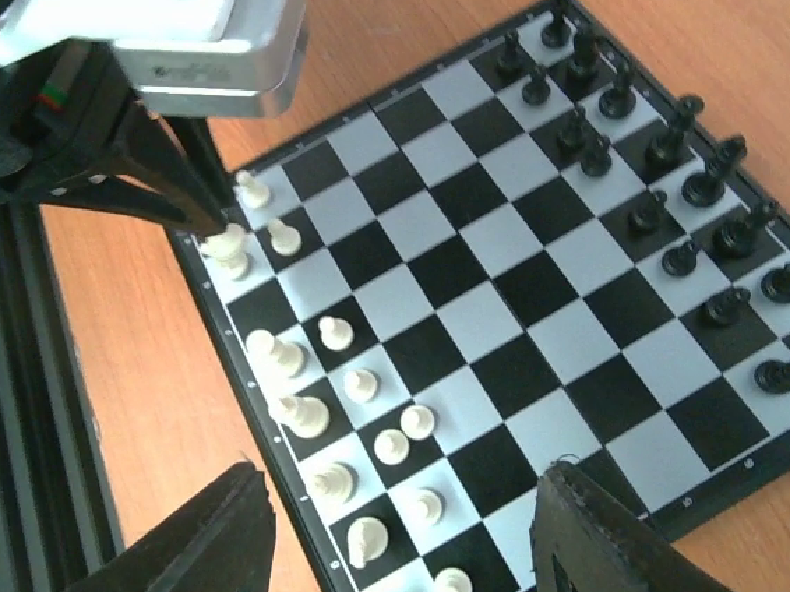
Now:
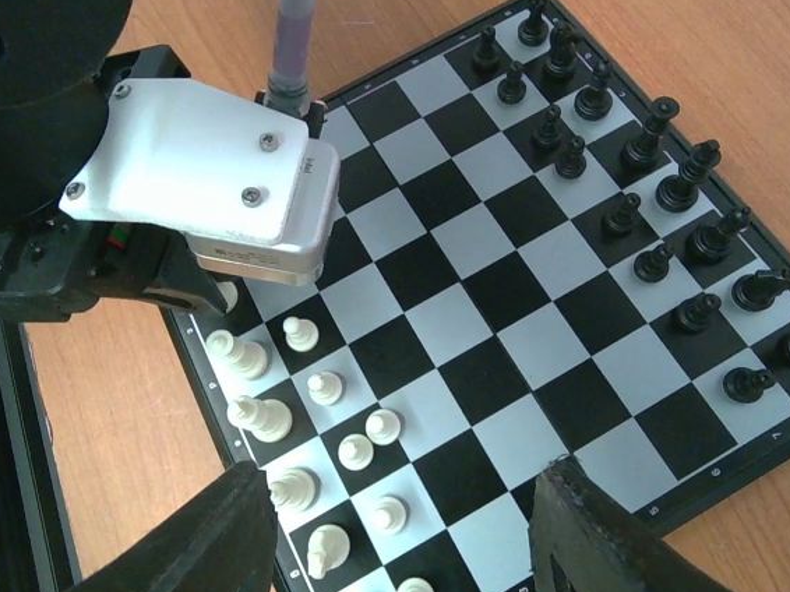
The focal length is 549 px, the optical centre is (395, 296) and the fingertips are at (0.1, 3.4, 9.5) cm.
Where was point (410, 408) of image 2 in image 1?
[444, 404]
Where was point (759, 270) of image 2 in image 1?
[788, 263]
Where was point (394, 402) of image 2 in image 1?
[427, 398]
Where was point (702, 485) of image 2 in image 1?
[735, 476]
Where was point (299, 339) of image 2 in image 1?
[334, 339]
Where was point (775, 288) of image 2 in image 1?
out of view
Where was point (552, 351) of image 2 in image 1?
[581, 346]
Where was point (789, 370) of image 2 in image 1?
out of view
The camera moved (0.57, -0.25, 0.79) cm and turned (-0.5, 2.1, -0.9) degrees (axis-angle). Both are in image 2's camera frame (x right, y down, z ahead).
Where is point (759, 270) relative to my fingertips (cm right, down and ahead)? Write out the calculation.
Match in image 1: (788, 263)
Lens distortion: small
Without the rotation = (788, 263) rotated by (0.5, -2.1, 0.9) degrees = (759, 265)
Parallax in y = 265 - 270 = -5 px, too small to triangulate
Depth by eye: about 23.7 cm
Right of the camera: about 15.9 cm
Down from the camera: about -1.1 cm
From the fingertips = (right, down, depth) - fingertips = (15.9, -1.1, 23.7) - (0.1, 3.4, 9.5) = (15.8, -4.5, 14.2) cm
Is that point where the fingertips would close? no
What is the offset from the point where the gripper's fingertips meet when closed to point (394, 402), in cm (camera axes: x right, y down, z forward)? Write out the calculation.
Match in image 1: (427, 398)
Lens distortion: small, but there's too little parallax to triangulate reliably
Depth by eye: about 25.6 cm
Right of the camera = (x - centre x) * depth / focal length = (394 - 395) * 25.6 / 549 = 0.0 cm
Down from the camera = (y - centre y) * depth / focal length = (402 - 296) * 25.6 / 549 = 4.9 cm
From the fingertips = (right, down, depth) - fingertips = (0.0, 4.9, 25.6) - (0.1, 3.4, 9.5) = (-0.1, 1.5, 16.1) cm
Is that point where the fingertips would close? no
